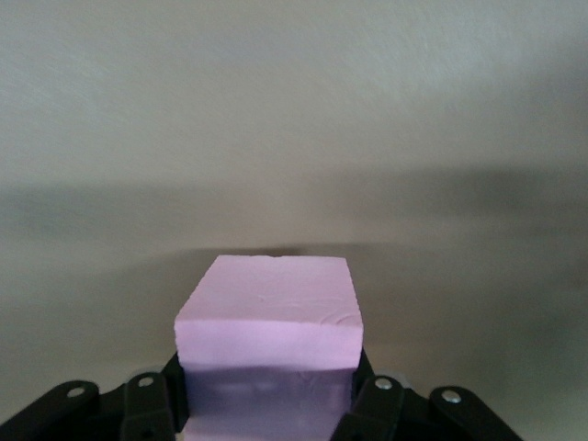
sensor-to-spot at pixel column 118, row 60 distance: 18.4 cm
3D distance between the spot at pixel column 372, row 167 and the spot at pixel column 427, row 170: 3.3 cm
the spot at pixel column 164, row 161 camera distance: 19.7 cm
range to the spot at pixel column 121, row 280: 21.2 cm
